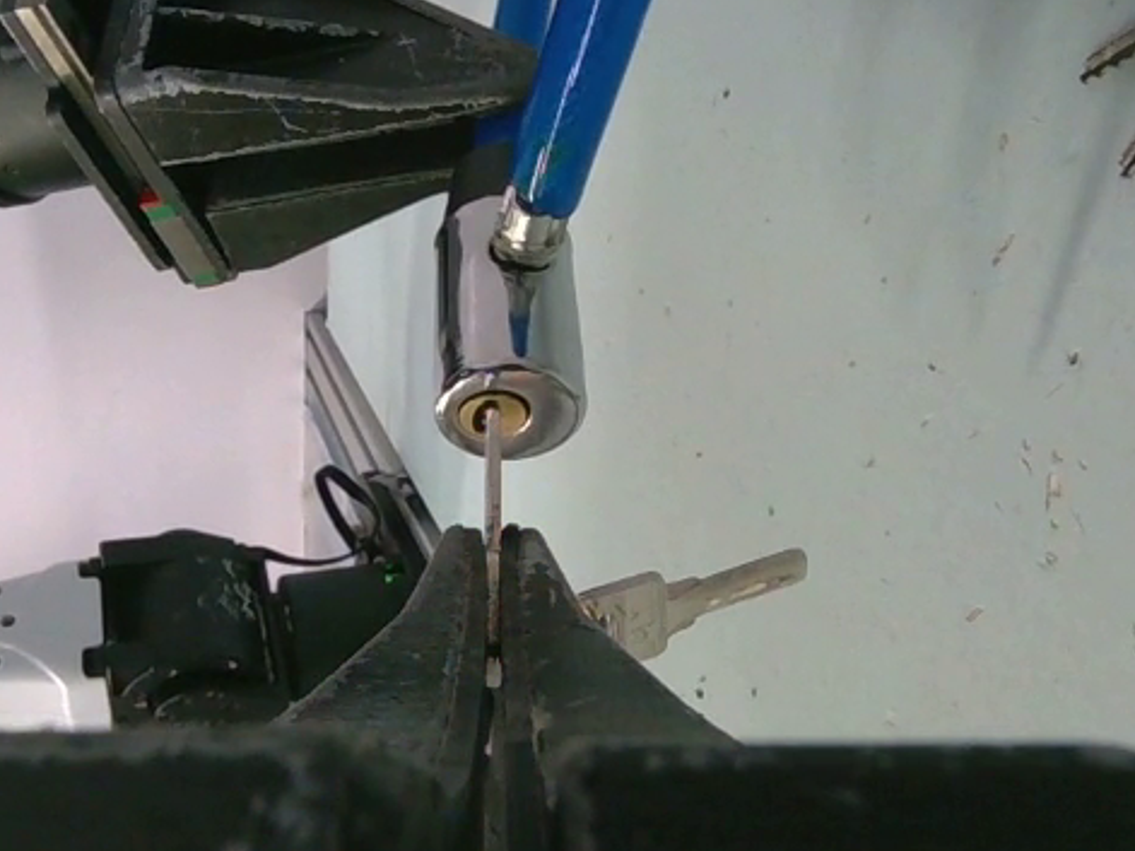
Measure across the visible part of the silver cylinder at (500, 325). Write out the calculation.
True span ≈ 2.2 cm
Edge pixels: (437, 325), (579, 325)
Span in the image = 579 - 437 = 142 px
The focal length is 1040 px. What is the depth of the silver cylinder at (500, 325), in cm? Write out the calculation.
Depth = focal length × true span / span in the image = 1040 × 2.2 / 142 = 16.1 cm
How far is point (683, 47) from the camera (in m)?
0.255
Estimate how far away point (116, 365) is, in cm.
72.2
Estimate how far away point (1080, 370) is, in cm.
15.7
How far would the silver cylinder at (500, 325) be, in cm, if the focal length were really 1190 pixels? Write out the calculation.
Depth = focal length × true span / span in the image = 1190 × 2.2 / 142 = 18.4 cm
